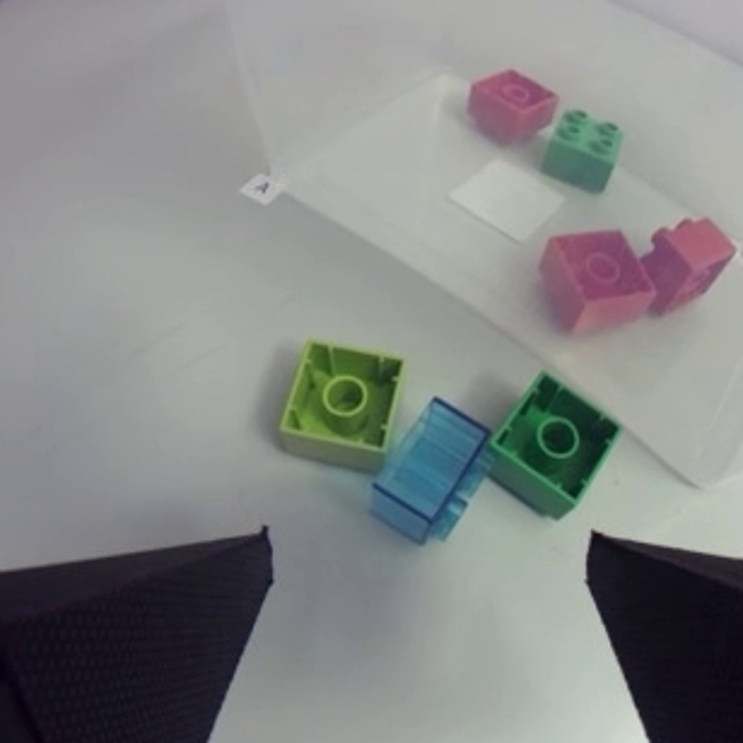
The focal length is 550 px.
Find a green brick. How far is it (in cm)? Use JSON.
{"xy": [551, 445], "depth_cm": 16.9}
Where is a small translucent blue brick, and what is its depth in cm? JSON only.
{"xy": [428, 481], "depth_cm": 14.4}
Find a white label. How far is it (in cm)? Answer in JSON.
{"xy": [261, 189], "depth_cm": 22.2}
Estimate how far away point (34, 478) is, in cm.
15.7
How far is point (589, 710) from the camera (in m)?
0.146
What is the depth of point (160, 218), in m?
0.211
